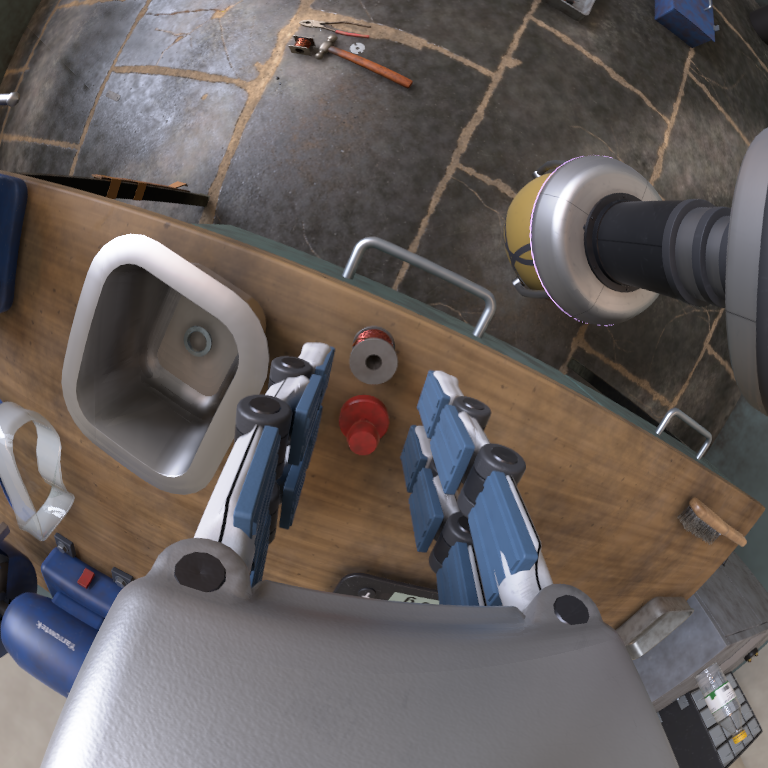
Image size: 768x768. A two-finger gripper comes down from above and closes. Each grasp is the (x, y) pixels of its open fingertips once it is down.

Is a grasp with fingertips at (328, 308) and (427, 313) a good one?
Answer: No

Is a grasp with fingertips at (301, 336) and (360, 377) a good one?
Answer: No

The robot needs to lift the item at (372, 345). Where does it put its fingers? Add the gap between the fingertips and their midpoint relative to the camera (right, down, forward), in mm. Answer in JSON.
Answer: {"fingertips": [[337, 350], [412, 350]], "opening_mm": 50, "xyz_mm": [-6, -22, 242]}

